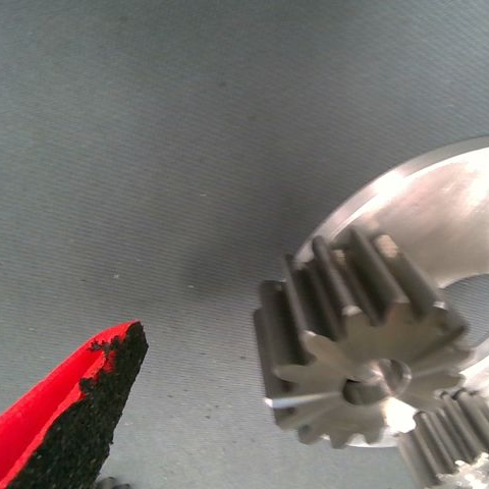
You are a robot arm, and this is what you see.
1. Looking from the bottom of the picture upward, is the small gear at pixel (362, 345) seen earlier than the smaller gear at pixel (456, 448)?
No.
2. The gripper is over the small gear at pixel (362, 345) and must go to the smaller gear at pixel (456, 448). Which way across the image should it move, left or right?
Right.
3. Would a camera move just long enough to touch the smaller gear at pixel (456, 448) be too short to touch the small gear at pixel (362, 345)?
No.
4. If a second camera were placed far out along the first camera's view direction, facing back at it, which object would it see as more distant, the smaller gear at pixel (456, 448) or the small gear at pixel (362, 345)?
The small gear.
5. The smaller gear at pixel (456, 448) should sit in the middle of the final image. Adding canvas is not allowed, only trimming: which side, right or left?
Left.
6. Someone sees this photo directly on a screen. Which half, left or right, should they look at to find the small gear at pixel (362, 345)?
Right.
